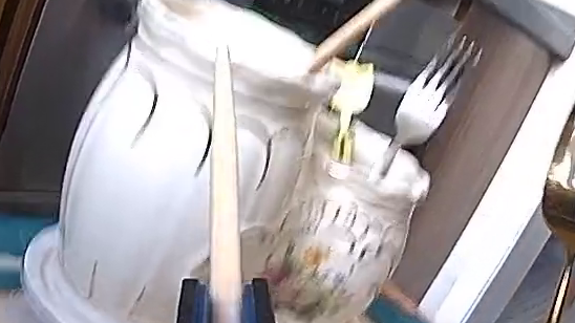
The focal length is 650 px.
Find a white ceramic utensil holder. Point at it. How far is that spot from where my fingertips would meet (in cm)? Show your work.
Where the fingertips would meet: pixel (218, 314), depth ≈ 13.1 cm
White ceramic utensil holder: pixel (136, 174), depth ≈ 23.1 cm
Forward = object depth − fingertip depth = 23.1 − 13.1 = 10.0 cm
Right of the fingertips ≈ -2.9 cm
Down from the fingertips ≈ -2.4 cm
Distance = √(forward² + right² + down²) = √(10.0² + (-2.9)² + (-2.4)²) = 10.7 cm
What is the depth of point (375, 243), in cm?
28.7
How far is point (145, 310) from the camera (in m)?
0.255
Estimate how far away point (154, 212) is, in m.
0.232
